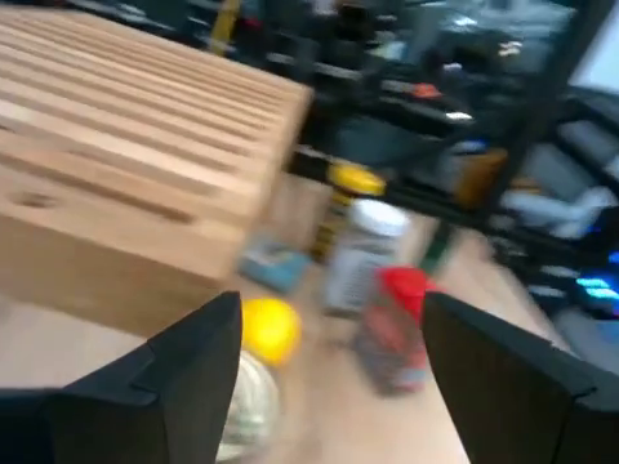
**So how far away from us is the surface at 53,380 in this picture? Report lengths in meters. Just the number.**
0.253

**Give the 3D distance separating the surface at 511,378 and the surface at 361,80. Report lengths in meters. Just the number.**
0.506

**How far from the camera would you say the surface at 330,303 is? Report lengths in meters. Just the number.**
0.396

**What depth would a depth sensor at the camera report for the surface at 511,378? Report lengths in meters. Just the number.**
0.067

